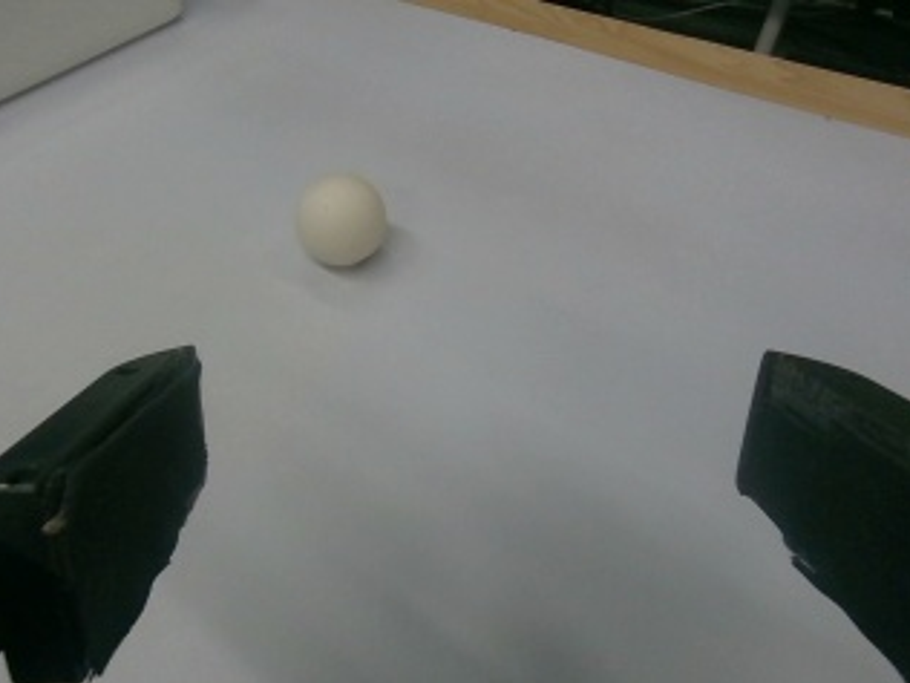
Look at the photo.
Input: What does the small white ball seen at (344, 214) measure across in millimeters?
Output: Roughly 36mm
